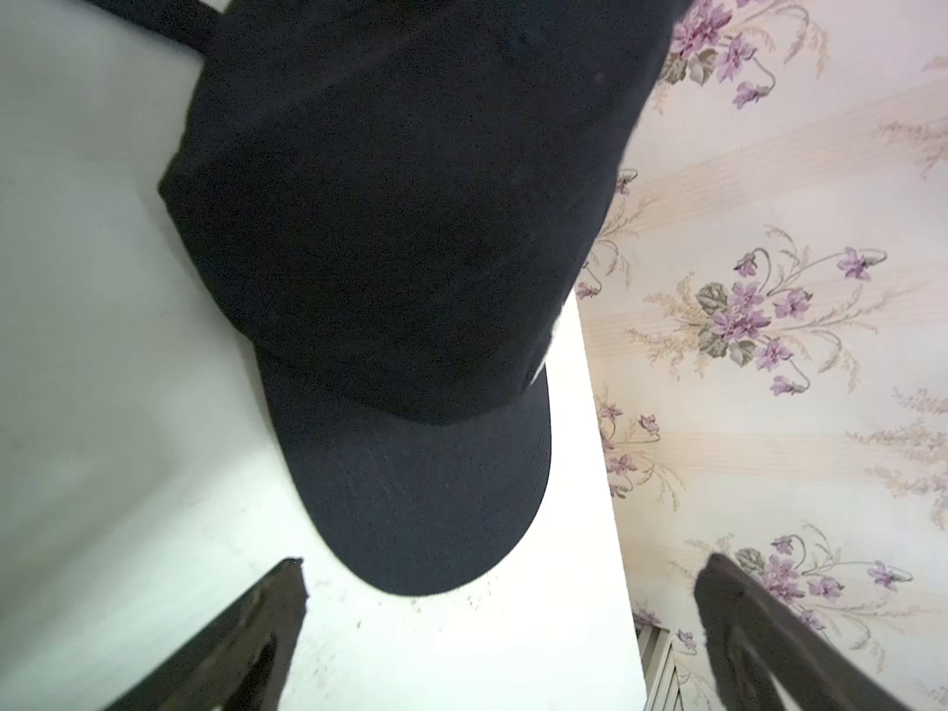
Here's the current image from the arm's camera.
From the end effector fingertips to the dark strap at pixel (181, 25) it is 17.7 centimeters.
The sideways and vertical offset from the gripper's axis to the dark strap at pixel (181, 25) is 9.9 centimeters to the left and 11.6 centimeters up.
